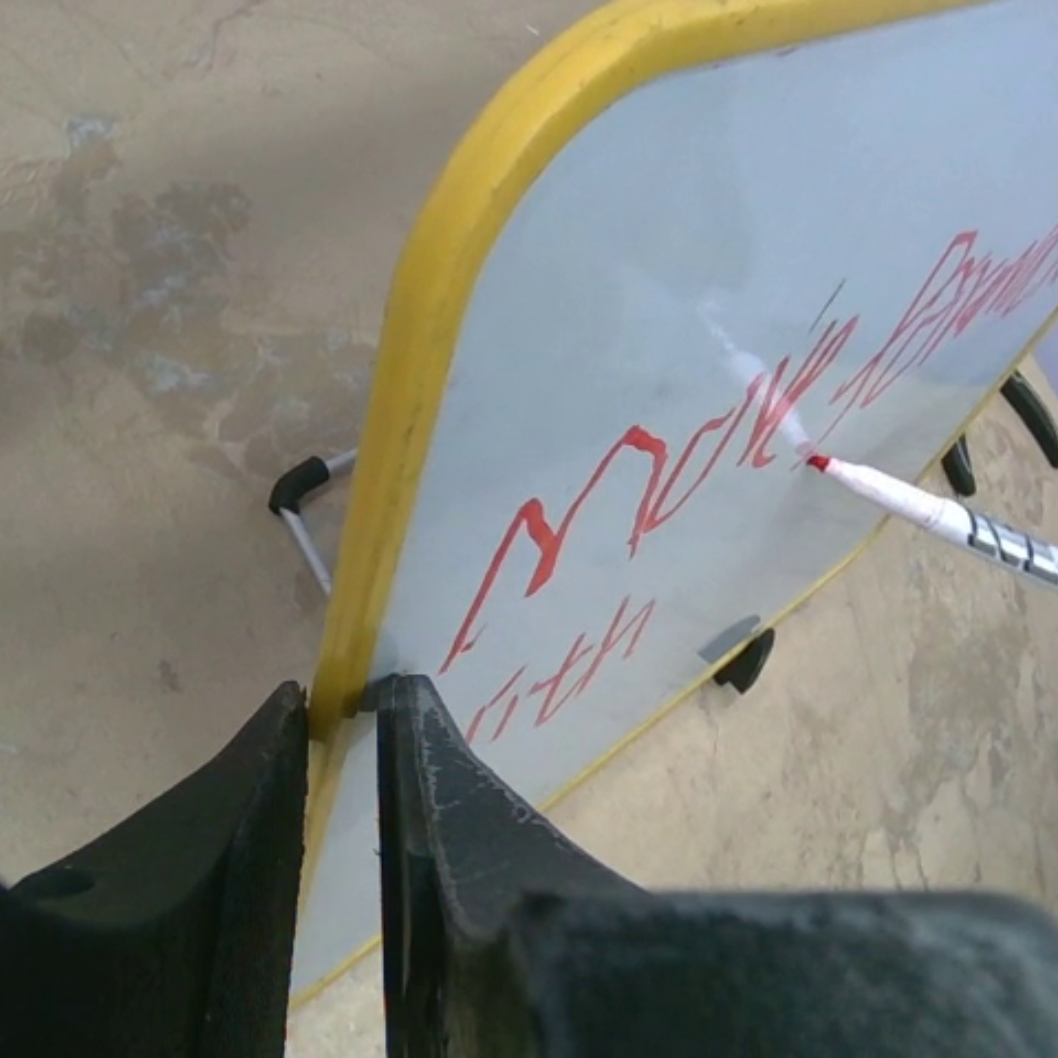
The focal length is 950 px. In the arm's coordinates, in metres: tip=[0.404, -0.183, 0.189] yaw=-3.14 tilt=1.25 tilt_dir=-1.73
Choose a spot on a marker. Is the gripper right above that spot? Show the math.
Marker: pixel (1021, 560)
Going straight down, the gripper lands at: (358, 692)
Gap right in the picture ≈ 0.175 m
Gap up in the picture ≈ 0.048 m
Picture right, in the arm's axes = (cos(yaw), sin(yaw)) = (cos(-3.14), sin(-3.14)) = (-1.000, -0.002)
Picture up, in the arm's axes = (-sin(yaw), cos(yaw)) = (0.002, -1.000)
Move = gap right · picture right + gap up · picture up = 0.175 · (-1.000, -0.002) + 0.048 · (0.002, -1.000) = (-0.175, -0.048) m
Goal = tip + move = (0.404, -0.183) + (-0.175, -0.048) = (0.229, -0.231) m
Distance to move = √((-0.175)² + (-0.048)²) = 0.181 m
Lined up (within 0.02 m)? 0.181 ≥ 0.02, so no
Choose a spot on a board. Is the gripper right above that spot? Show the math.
Board: pixel (781, 203)
Going straight down, the gripper lands at: (358, 692)
Gap right in the picture ≈ 0.028 m
Gap up in the picture ≈ 0.053 m
Picture right, in the arm's axes = (cos(yaw), sin(yaw)) = (cos(-3.14), sin(-3.14)) = (-1.000, -0.002)
Picture up, in the arm's axes = (-sin(yaw), cos(yaw)) = (0.002, -1.000)
Move = gap right · picture right + gap up · picture up = 0.028 · (-1.000, -0.002) + 0.053 · (0.002, -1.000) = (-0.028, -0.053) m
Goal = tip + move = (0.404, -0.183) + (-0.028, -0.053) = (0.376, -0.236) m
Distance to move = √((-0.028)² + (-0.053)²) = 0.060 m
Lined up (within 0.02 m)? 0.060 ≥ 0.02, so no
